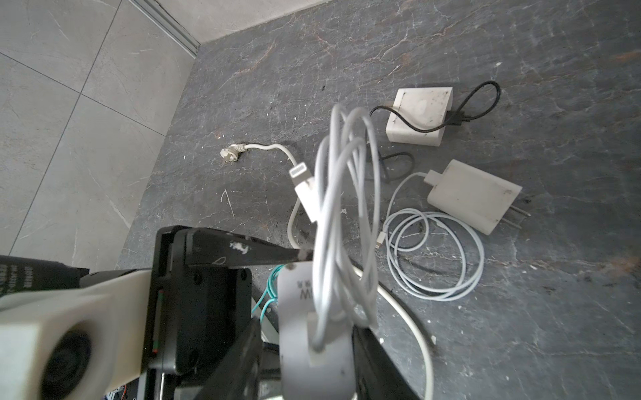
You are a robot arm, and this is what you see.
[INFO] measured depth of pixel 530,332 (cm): 18.4
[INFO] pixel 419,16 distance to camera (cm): 31.0
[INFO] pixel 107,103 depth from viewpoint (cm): 60.0
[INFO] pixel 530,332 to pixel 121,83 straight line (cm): 90.9
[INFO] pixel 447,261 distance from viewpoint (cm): 22.5
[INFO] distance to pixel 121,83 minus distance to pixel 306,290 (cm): 52.4
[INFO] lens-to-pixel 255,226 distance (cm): 37.4
